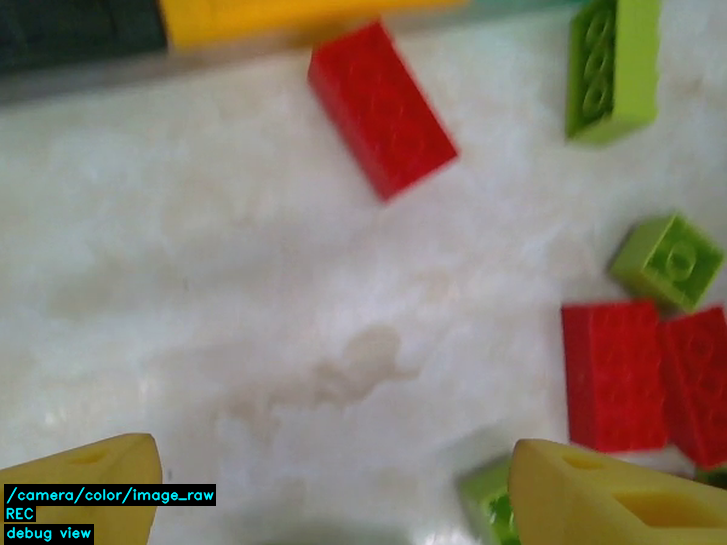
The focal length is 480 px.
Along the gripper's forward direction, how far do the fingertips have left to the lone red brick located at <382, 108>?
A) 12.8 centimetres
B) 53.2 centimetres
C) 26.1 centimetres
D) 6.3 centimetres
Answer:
A
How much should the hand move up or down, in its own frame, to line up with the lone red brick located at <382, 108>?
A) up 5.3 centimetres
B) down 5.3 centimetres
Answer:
A
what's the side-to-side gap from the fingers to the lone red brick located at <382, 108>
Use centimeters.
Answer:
Right 1.8 centimetres
